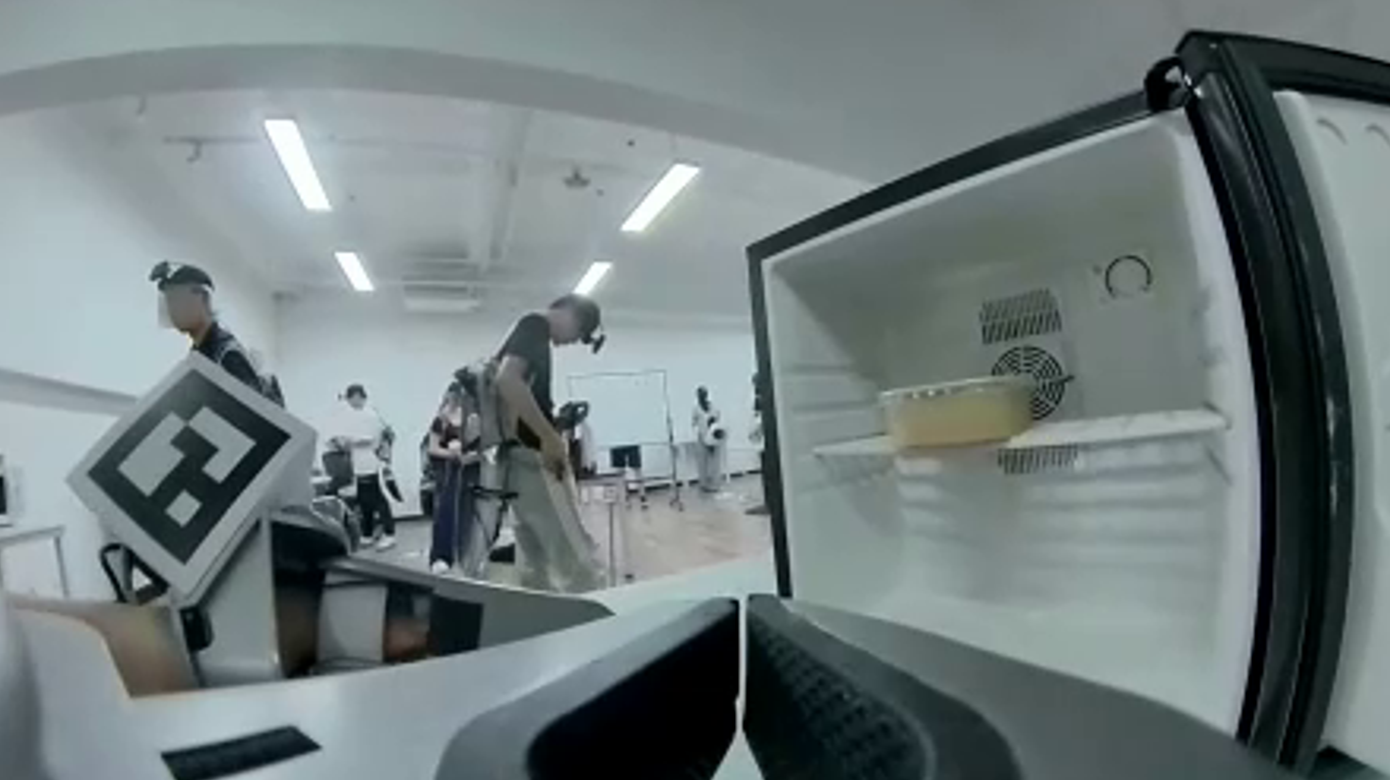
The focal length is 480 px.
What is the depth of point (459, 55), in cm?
109.8
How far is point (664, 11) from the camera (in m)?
1.45
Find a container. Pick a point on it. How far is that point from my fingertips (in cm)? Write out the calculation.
Where the fingertips would meet: pixel (717, 584), depth ≈ 10.7 cm
Container: pixel (961, 412), depth ≈ 33.4 cm
Forward = object depth - fingertip depth = 33.4 - 10.7 = 22.7 cm
Right of the fingertips ≈ 16.6 cm
Down from the fingertips ≈ -1.4 cm
Total distance = √(forward² + right² + down²) = √(22.7² + 16.6² + (-1.4)²) = 28.2 cm
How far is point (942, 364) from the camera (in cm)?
53.3
